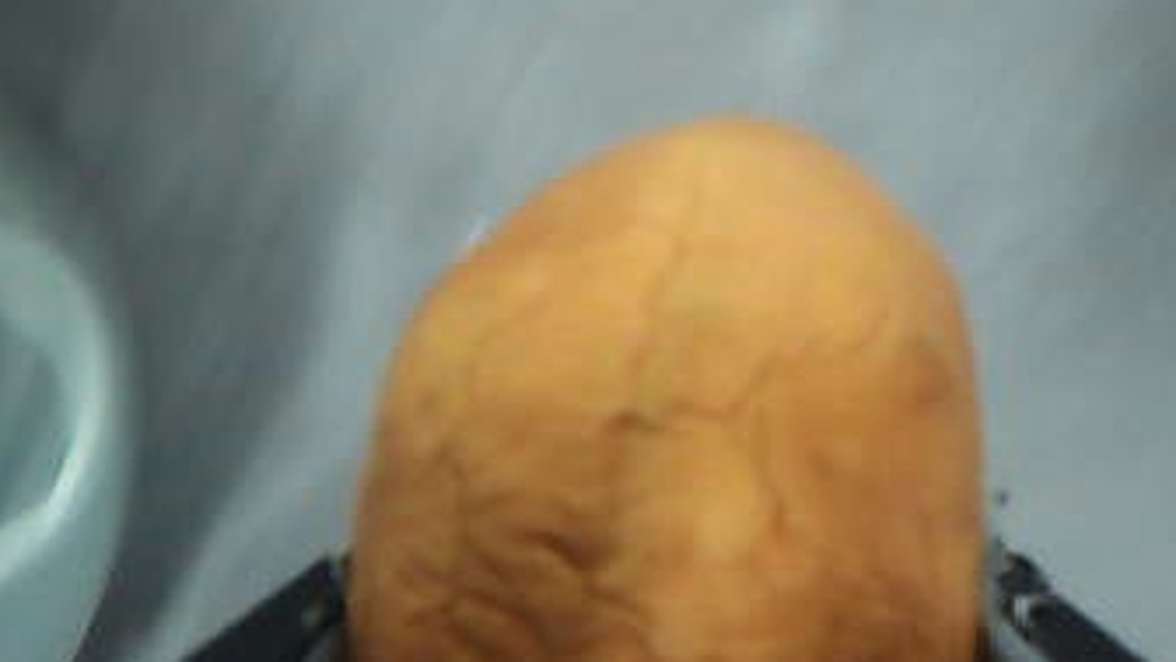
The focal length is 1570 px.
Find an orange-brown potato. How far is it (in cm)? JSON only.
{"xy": [663, 555], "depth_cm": 9.7}
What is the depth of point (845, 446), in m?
0.103
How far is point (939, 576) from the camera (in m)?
0.109
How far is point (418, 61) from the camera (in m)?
0.445
